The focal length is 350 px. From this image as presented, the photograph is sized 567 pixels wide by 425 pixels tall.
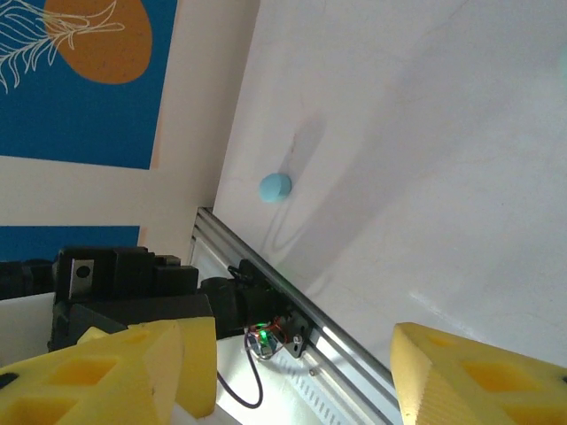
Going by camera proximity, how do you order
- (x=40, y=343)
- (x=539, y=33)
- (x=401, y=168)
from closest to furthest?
(x=40, y=343) → (x=539, y=33) → (x=401, y=168)

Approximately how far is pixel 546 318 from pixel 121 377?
1.152 feet

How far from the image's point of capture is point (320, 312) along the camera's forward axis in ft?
1.650

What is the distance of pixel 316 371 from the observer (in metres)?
0.502

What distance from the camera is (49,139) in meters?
0.576

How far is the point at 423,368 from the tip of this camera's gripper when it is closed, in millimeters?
35

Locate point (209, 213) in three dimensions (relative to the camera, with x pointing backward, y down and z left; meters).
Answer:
(-0.771, 0.003, 0.160)

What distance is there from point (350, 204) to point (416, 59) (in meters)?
0.189

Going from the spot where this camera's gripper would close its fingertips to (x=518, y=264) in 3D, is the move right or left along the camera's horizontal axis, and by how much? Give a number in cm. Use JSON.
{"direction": "right", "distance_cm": 21.3}

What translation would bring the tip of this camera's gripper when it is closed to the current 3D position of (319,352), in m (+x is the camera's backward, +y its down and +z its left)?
(-0.407, 0.169, -0.053)

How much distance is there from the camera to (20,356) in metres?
0.157

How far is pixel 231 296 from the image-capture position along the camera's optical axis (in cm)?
50.2

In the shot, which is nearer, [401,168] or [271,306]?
[401,168]

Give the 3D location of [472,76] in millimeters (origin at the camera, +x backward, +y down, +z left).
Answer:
(-346, -136, -191)

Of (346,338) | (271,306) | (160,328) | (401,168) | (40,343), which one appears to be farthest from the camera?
(271,306)

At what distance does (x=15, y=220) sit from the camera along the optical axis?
1.951 feet

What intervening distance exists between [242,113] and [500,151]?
465 millimetres

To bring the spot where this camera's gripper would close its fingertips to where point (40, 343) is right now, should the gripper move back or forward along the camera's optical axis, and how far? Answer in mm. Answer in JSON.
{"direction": "forward", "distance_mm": 71}

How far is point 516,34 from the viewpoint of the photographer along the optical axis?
0.317 metres

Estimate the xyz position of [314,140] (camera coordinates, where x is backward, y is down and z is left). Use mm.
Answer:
(-518, -107, -48)

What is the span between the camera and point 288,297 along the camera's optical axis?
552mm

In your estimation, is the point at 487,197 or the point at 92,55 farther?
the point at 92,55

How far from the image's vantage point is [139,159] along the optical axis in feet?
2.218

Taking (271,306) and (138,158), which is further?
(138,158)

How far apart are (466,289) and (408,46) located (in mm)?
278

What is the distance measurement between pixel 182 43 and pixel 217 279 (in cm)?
43.8

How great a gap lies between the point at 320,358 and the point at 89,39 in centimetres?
61.2
